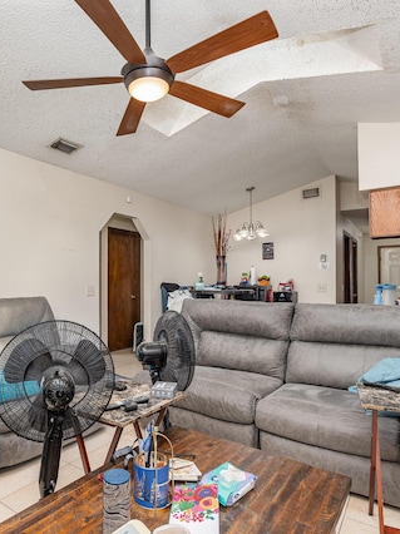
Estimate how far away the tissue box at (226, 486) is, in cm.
132.4
